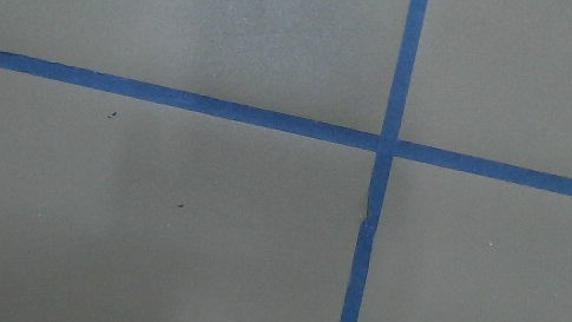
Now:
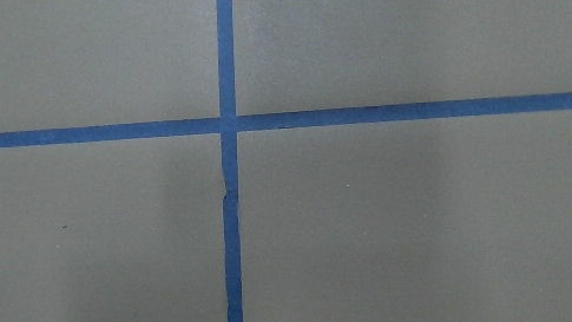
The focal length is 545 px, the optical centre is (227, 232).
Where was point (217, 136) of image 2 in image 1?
[372, 154]
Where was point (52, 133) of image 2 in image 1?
[191, 98]
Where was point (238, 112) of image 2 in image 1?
[401, 136]
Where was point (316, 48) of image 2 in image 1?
[496, 94]
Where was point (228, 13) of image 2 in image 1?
[416, 27]
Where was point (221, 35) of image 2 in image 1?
[403, 49]
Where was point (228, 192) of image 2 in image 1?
[368, 218]
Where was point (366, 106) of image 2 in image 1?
[529, 168]
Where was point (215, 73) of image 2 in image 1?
[387, 87]
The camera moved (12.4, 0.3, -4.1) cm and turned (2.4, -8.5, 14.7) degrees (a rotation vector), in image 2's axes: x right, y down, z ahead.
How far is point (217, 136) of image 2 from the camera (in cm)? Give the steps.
Same point in image 1: (372, 154)
Lens distortion: small
Without the rotation = (372, 154) rotated by (-2.4, 8.5, -14.7) degrees = (437, 127)
Parallax in x = 437 - 217 = 220 px
Pixels from centre = 437 - 227 = 210 px
Depth = (focal length · move right - pixels from centre · move ahead) / parallax = (545 · 12.4 - 210 · (-4.1)) / 220 = (6758 - (-861)) / 220 = 7619 / 220 = 34.6 cm
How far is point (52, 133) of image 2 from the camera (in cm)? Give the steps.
Same point in image 1: (191, 98)
Lens distortion: small
Without the rotation = (191, 98) rotated by (-2.4, 8.5, -14.7) degrees = (241, 125)
Parallax in x = 241 - 52 = 189 px
Pixels from centre = 241 - 227 = 14 px
Depth = (focal length · move right - pixels from centre · move ahead) / parallax = (545 · 12.4 - 14 · (-4.1)) / 189 = (6758 - (-57.4)) / 189 = 6815.4 / 189 = 36.1 cm
